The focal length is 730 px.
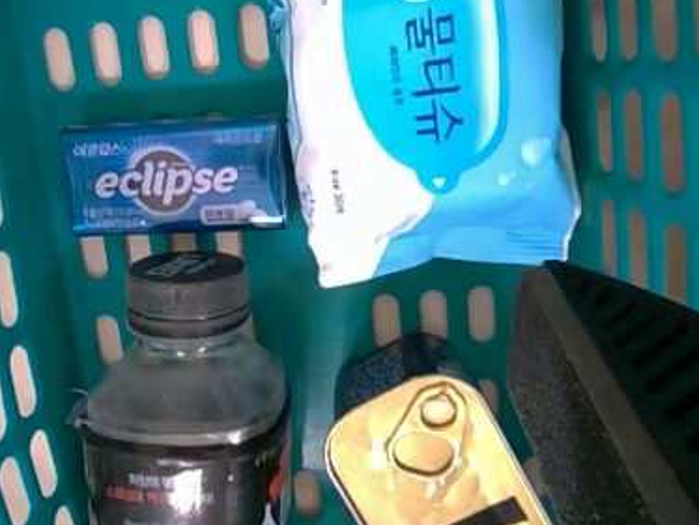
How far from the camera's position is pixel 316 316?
0.918ft

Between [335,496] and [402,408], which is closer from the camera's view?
[402,408]

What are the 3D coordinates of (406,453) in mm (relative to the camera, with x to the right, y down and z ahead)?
(18, 61, 242)

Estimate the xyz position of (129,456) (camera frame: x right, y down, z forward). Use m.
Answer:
(-0.067, 0.059, 0.221)

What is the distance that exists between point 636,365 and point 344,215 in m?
0.138

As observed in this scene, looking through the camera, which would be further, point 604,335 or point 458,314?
point 458,314

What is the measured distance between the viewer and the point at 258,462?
228 millimetres

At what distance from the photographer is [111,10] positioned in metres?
0.247

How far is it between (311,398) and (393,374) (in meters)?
0.054

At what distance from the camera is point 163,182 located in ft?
0.794

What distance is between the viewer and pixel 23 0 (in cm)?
24.4

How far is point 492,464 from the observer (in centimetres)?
24.4

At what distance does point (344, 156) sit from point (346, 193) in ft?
0.038

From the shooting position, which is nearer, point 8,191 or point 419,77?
point 419,77

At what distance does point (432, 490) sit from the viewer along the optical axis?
0.808ft

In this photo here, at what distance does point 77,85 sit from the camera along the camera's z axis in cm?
25.4

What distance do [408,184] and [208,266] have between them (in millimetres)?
70

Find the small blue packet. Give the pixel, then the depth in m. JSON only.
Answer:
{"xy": [180, 174], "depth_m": 0.241}
